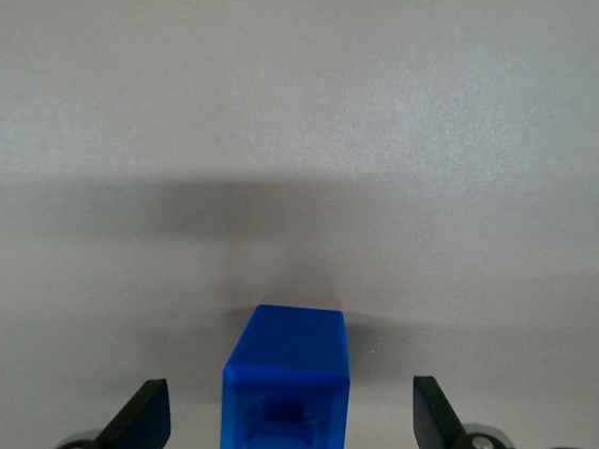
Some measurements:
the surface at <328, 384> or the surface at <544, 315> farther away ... surface at <544, 315>
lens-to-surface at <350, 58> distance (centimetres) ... 19.2
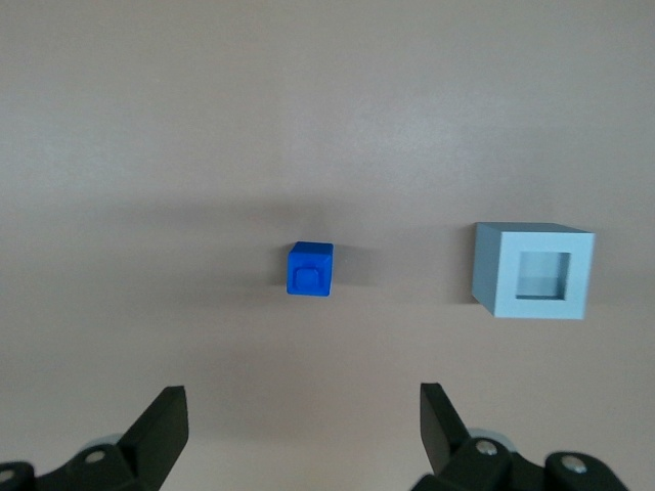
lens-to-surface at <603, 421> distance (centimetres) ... 51.0
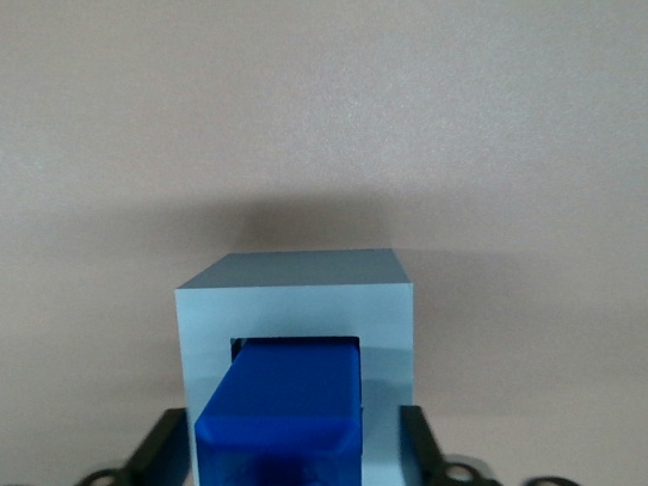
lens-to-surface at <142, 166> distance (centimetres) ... 24.4
